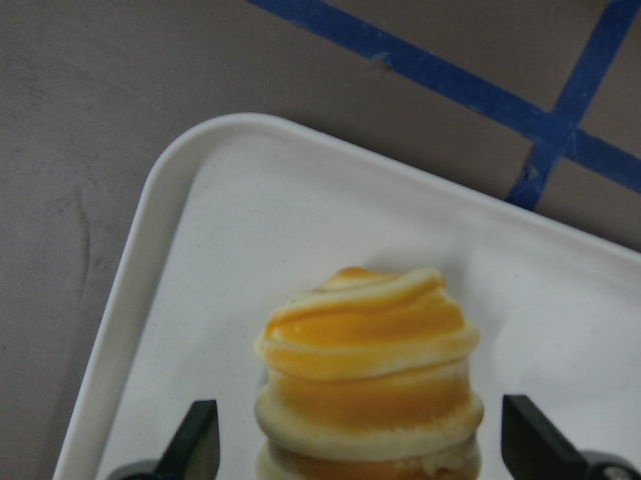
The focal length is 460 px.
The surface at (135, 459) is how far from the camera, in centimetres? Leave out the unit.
16.7

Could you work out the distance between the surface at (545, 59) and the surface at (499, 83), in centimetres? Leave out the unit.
1.6

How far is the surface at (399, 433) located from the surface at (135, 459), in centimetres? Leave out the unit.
10.3

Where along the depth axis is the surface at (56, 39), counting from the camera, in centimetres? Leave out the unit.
15.0

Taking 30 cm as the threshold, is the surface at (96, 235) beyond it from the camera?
No

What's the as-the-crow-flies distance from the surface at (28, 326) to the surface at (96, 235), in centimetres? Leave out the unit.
4.2

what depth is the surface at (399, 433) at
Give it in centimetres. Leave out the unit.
12.0

